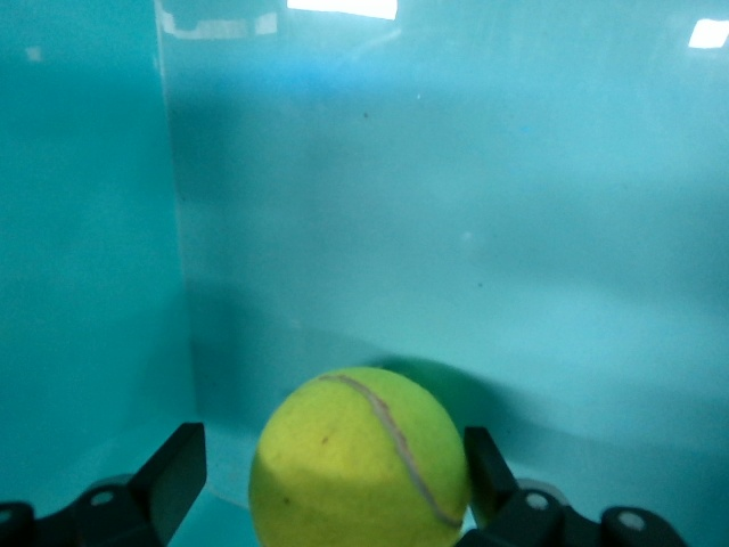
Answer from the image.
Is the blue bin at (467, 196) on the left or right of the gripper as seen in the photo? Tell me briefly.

The answer is right.

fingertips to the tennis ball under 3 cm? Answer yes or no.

no

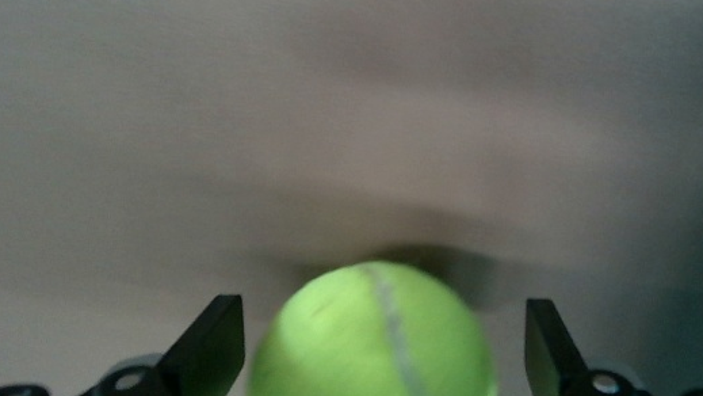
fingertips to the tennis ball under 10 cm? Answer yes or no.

yes

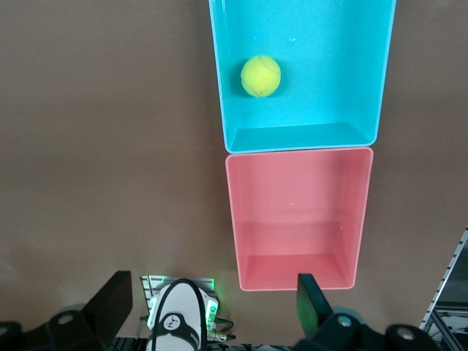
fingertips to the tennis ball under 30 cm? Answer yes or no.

no

